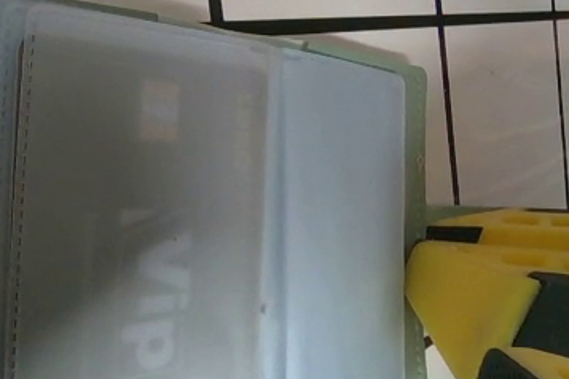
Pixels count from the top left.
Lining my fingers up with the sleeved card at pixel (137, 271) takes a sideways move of 0.5 in left.
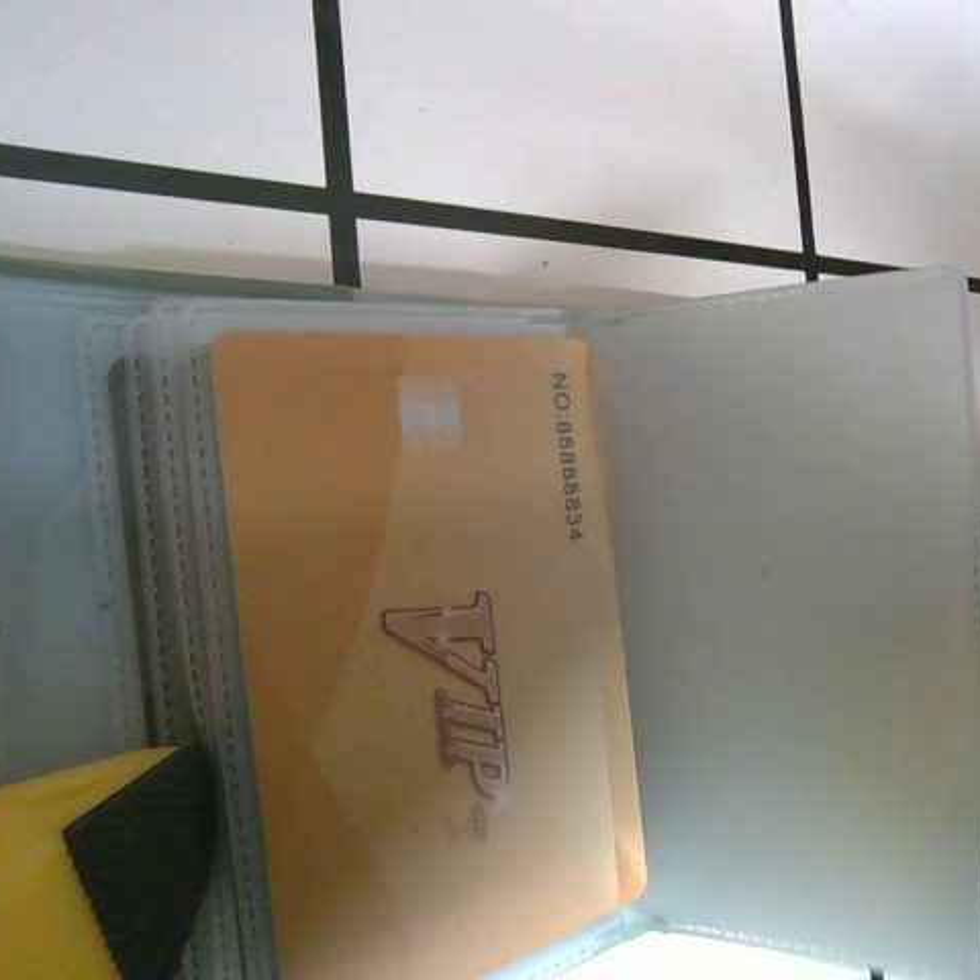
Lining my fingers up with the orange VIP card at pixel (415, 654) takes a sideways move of 1.0 in left.
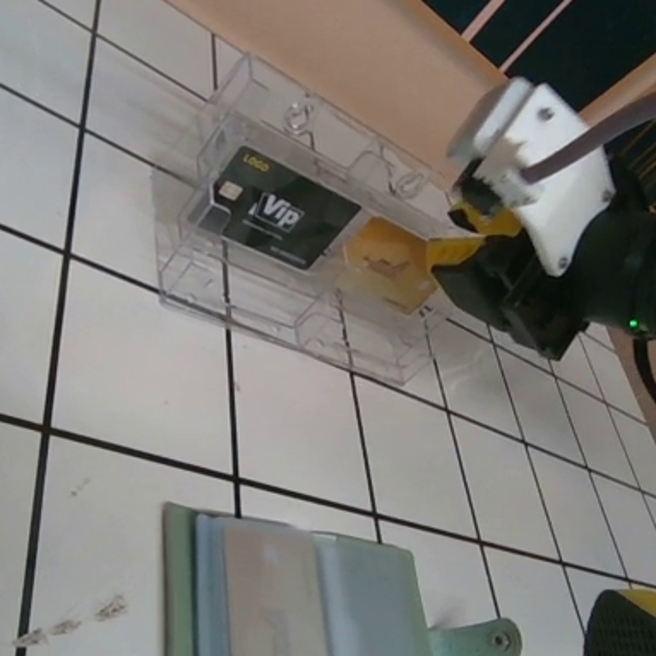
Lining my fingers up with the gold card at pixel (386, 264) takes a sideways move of 3.3 in right.
